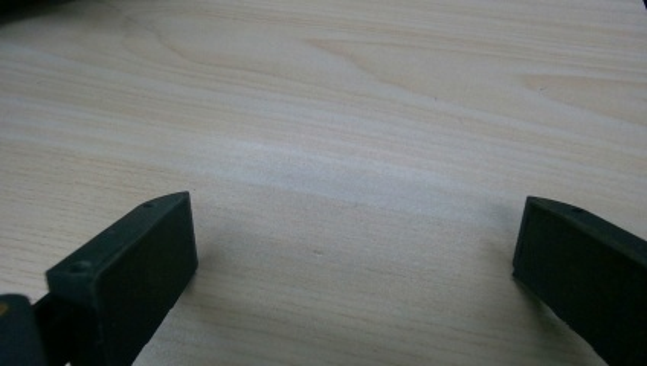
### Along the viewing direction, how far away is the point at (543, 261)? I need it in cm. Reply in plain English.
Along the camera's viewing axis, the point at (543, 261) is 7.8 cm out.

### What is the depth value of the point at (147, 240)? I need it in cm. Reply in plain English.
The z-distance from the camera to the point at (147, 240) is 6.3 cm.

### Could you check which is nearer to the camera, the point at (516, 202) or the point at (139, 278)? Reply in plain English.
Between the point at (139, 278) and the point at (516, 202), the nearer to the camera turns out to be the point at (139, 278).

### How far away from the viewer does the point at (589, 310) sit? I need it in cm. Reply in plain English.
Judging by eye, the point at (589, 310) is 6.7 cm from the camera.

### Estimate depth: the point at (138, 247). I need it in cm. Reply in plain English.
The camera's distance to the point at (138, 247) comes out to 6.0 cm.

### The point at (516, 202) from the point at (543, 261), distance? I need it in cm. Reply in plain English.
The direct distance between the point at (516, 202) and the point at (543, 261) works out to 2.2 cm.

